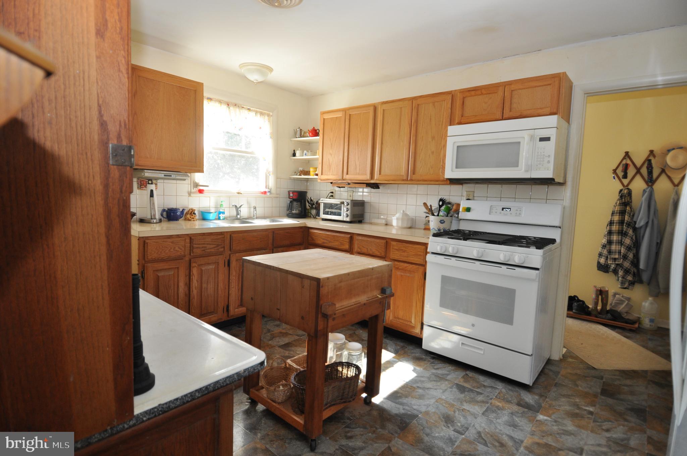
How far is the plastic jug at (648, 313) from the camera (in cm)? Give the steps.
Opposite edges: (650, 297), (648, 329)
Real span: about 32.6 cm
Apparent span = sqrt((650 - 648)^2 + (329 - 297)^2) = 32 px
Focal length: about 340 px
Depth = focal length * real span / apparent span = 340 * 32.6 / 32 = 346.4 cm
